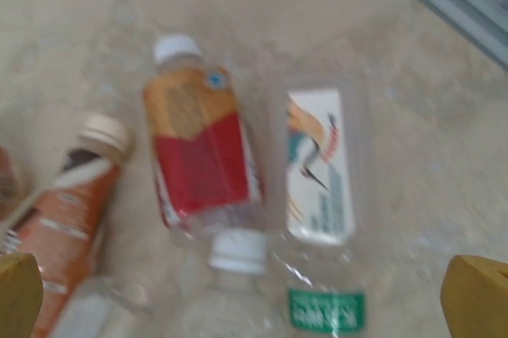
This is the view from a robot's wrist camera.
To keep the brown-orange bottle at (67, 208) from colliding with the red-labelled bottle at (202, 162), which sideways direction in the image should it not be moved, left or right?
Answer: right
Trading the positions of the brown-orange bottle at (67, 208) and the white label at (323, 162), which of them, the white label at (323, 162) or the brown-orange bottle at (67, 208), moves to the right?
Answer: the brown-orange bottle
Counting sideways only, which of the white label at (323, 162) or the red-labelled bottle at (202, 162) sits farther from the left side of the frame?
Answer: the white label
